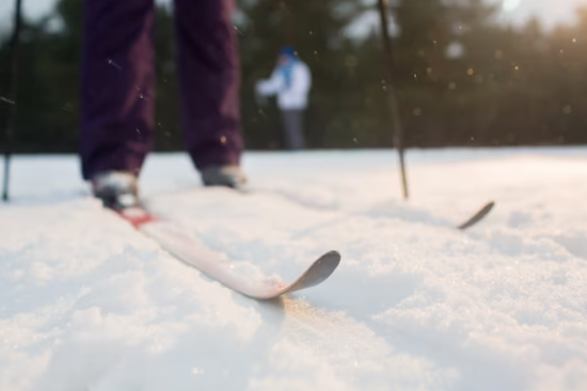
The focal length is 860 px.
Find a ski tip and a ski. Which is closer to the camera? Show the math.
Ski tip: at (477, 216), depth ≈ 246.3 cm
Ski: at (219, 264), depth ≈ 216.1 cm
Comparison: 216.1 < 246.3
Closer: ski
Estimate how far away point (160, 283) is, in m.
1.987
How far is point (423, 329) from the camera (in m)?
1.843
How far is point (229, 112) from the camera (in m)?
3.281
